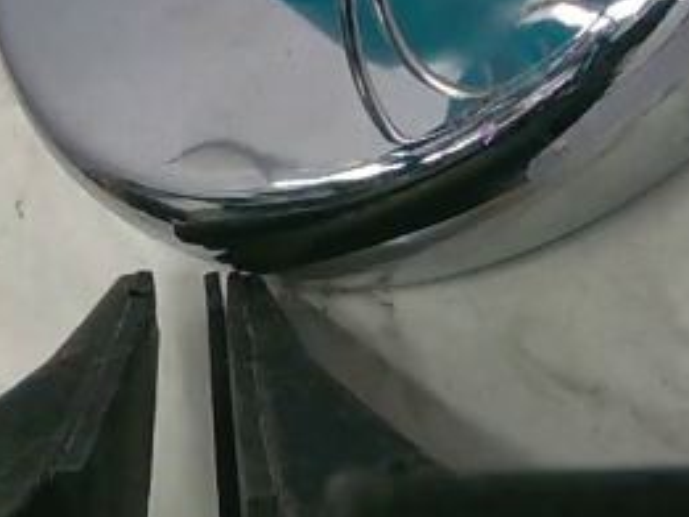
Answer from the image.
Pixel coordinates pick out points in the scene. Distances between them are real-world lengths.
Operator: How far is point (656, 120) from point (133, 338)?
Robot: The distance separating point (656, 120) and point (133, 338) is roughly 6.3 cm.
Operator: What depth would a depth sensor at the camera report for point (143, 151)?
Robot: Looking through the camera, point (143, 151) is about 13.7 cm away.
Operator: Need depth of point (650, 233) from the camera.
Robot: From the lens, point (650, 233) is about 12.7 cm away.
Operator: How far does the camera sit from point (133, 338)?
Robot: The distance from the camera to point (133, 338) is 11.8 cm.
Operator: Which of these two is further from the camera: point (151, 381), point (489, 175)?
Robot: As for point (151, 381) and point (489, 175), the farther away is point (151, 381).
